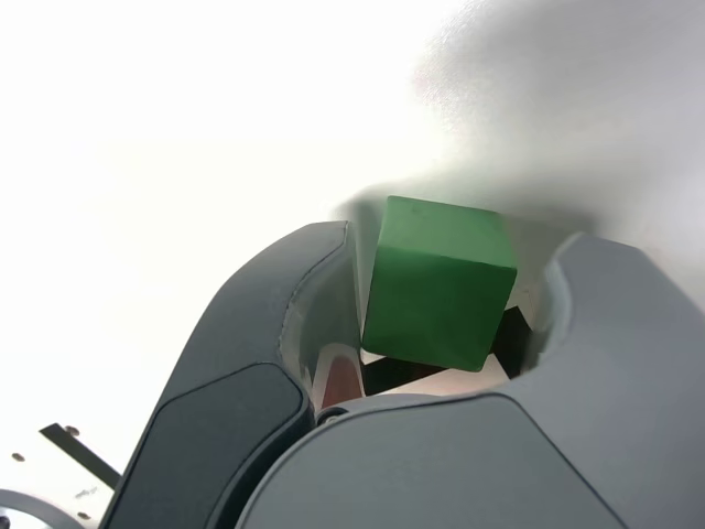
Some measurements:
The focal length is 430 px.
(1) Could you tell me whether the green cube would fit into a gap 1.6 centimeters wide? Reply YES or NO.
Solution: NO
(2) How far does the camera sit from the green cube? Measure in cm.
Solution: 11.7
